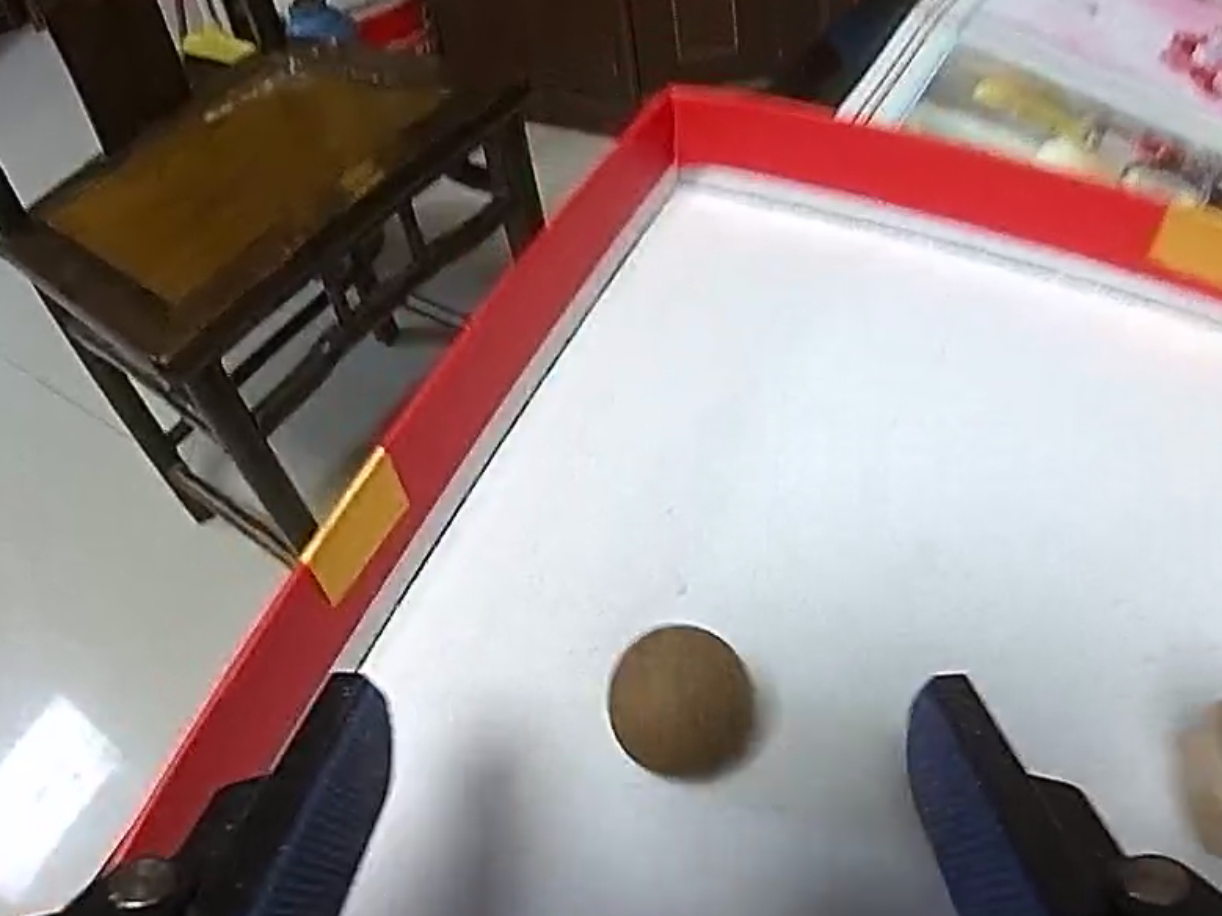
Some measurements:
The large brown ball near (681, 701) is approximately 2.2 cm in width.
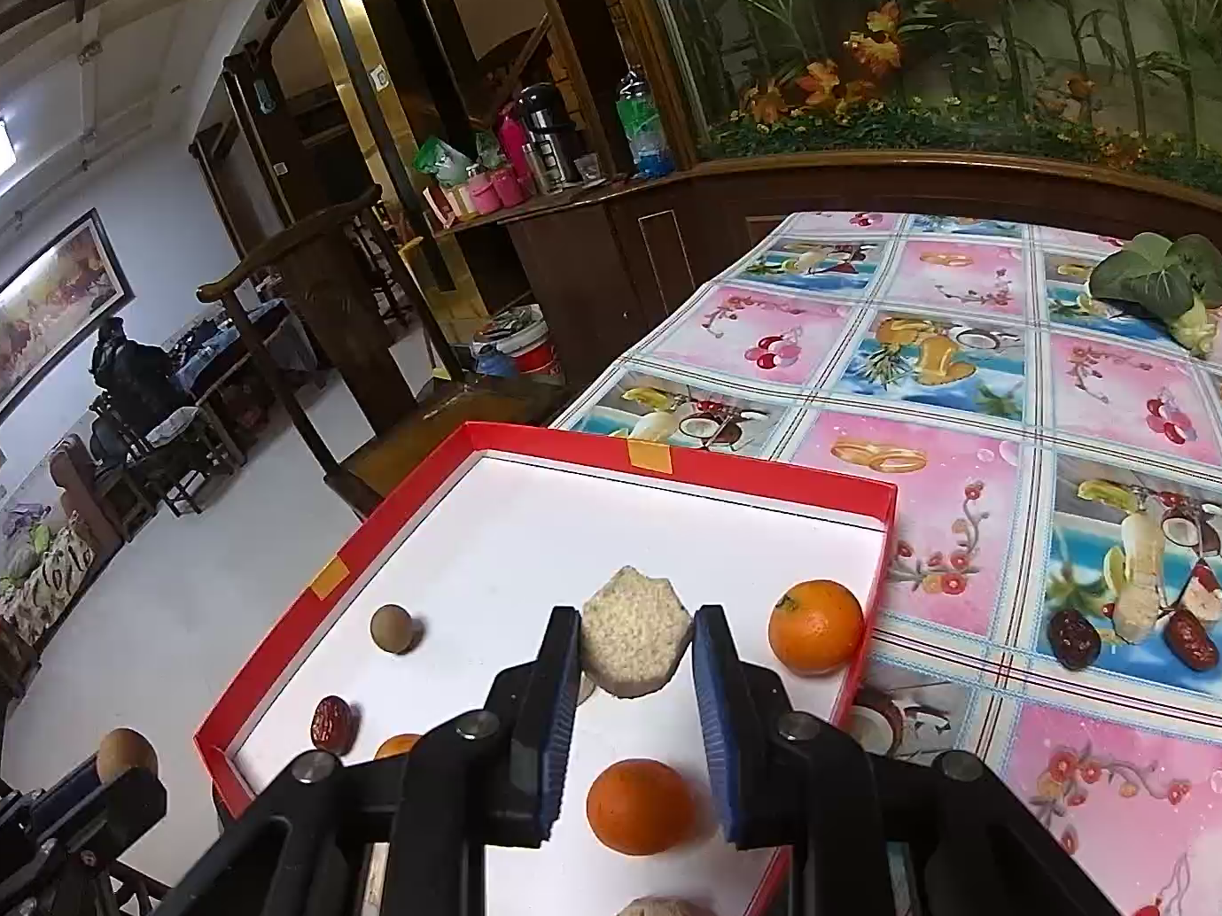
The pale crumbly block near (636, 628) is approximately 2.6 cm in width.
